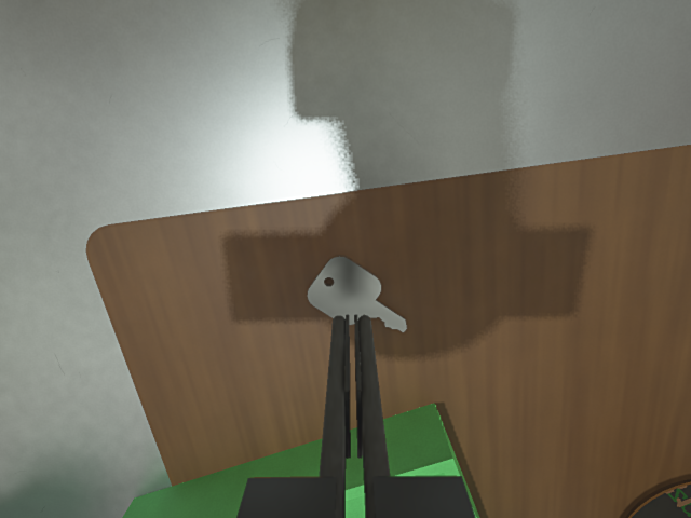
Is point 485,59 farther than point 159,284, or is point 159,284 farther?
point 159,284

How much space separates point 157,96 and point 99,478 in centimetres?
18.2

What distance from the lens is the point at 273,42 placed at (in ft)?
0.39

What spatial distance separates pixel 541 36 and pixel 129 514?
263 millimetres

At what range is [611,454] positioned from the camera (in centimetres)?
16.9

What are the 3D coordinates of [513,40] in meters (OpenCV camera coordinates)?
(0.055, -0.072, 0.118)

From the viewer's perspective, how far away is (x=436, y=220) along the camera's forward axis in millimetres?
136

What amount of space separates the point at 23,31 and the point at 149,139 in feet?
0.16

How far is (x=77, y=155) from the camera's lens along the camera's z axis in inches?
5.12

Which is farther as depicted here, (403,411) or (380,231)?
(403,411)

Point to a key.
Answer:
[351,292]

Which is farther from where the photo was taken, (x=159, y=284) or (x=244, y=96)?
(x=159, y=284)

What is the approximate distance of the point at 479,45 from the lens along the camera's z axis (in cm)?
11.8

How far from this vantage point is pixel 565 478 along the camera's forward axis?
174 mm

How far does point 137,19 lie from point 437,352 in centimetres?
16.4

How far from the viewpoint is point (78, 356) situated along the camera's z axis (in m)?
0.16

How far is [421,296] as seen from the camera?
0.477 feet

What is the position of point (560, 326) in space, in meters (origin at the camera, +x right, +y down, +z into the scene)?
(0.090, 0.028, 0.149)
